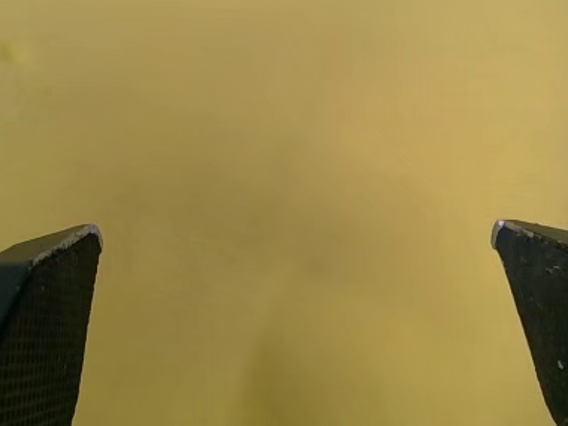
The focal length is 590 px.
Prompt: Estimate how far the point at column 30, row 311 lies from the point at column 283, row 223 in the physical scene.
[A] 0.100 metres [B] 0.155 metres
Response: A

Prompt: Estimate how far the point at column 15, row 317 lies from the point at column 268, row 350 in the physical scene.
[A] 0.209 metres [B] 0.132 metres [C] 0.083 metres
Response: C

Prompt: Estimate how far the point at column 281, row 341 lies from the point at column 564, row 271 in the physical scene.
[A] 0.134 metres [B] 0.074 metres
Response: B

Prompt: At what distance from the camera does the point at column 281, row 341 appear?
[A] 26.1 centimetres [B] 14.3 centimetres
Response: B

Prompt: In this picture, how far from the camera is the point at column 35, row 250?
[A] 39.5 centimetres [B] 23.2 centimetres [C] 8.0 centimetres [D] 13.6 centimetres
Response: C

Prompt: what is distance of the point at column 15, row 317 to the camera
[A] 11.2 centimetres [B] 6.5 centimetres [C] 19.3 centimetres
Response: B

